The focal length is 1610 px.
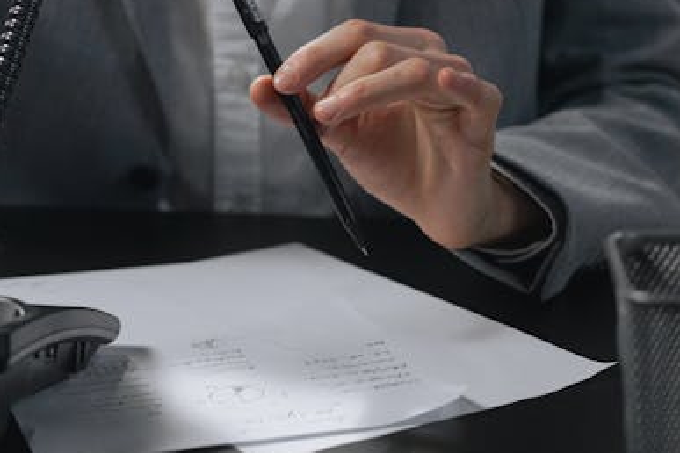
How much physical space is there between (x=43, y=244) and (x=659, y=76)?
0.47 meters

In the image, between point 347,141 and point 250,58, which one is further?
point 250,58

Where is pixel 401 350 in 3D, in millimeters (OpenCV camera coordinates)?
(31, 62, 813)

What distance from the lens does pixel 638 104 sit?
1.15 meters

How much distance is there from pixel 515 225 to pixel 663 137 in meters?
0.21

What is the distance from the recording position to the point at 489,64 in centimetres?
122

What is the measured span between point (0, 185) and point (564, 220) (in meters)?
0.48

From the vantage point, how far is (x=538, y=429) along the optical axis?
2.39 feet

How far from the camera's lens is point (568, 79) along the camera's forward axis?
1245 mm

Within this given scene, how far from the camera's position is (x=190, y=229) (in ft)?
3.46

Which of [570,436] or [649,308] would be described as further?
[570,436]

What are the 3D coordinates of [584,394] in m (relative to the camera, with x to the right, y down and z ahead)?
(0.12, 0.08, 0.77)

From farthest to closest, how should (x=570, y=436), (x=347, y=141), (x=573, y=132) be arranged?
(x=573, y=132)
(x=347, y=141)
(x=570, y=436)

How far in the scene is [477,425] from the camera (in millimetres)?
729

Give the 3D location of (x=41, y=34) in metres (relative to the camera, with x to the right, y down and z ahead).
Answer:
(-0.22, -0.14, 1.19)

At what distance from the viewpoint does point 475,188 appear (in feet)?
2.89

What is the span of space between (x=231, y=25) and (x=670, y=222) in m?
0.36

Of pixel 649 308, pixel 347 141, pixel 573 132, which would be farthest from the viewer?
pixel 573 132

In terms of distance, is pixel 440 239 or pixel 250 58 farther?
pixel 250 58

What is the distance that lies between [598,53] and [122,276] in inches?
18.1

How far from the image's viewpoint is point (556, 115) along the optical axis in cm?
112

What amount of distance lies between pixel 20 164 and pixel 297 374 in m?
0.51

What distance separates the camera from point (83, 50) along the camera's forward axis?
1.19 m
